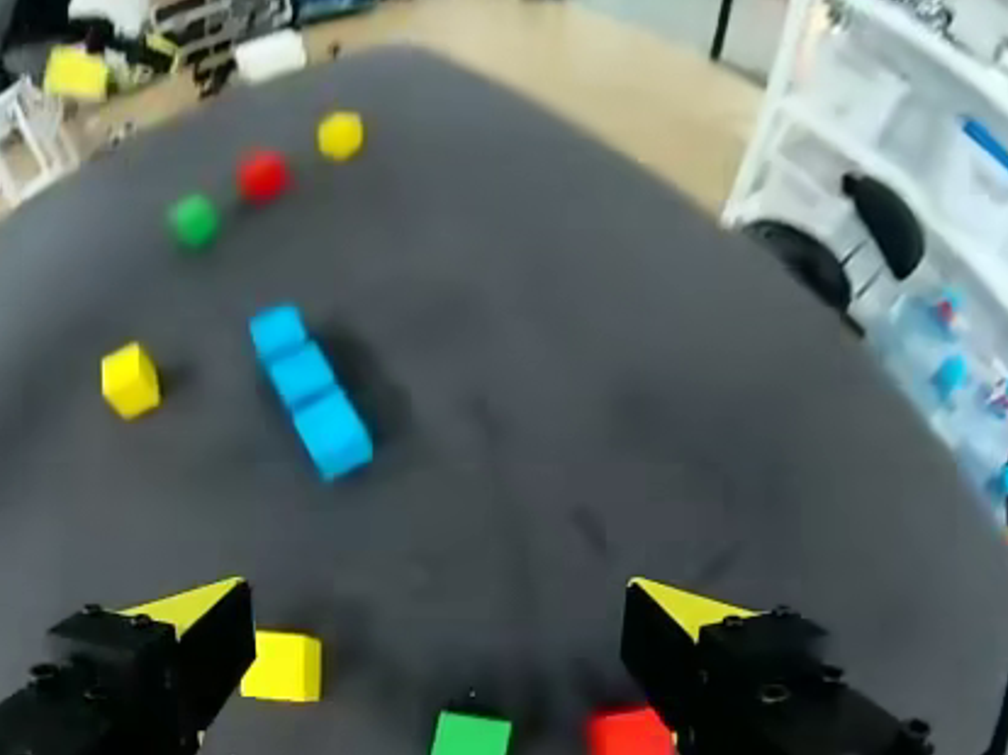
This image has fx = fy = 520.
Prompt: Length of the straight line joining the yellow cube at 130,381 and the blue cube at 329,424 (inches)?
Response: About 5.6 inches apart.

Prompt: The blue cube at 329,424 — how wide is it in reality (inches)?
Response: Probably around 1.2 inches.

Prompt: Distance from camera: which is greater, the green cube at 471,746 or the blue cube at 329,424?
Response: The blue cube is the farther one.

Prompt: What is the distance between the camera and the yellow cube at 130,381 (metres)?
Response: The yellow cube at 130,381 sits about 0.277 metres away.

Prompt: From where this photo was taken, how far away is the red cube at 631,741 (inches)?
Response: It's roughly 6.7 inches from the lens.

